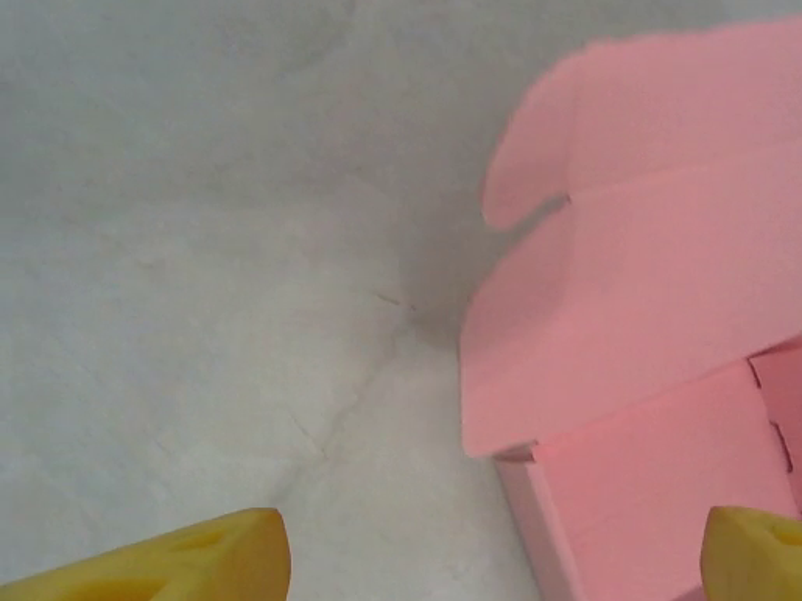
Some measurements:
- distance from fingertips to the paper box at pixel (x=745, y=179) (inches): 5.8
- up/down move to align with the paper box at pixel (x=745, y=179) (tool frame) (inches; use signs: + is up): 1.0
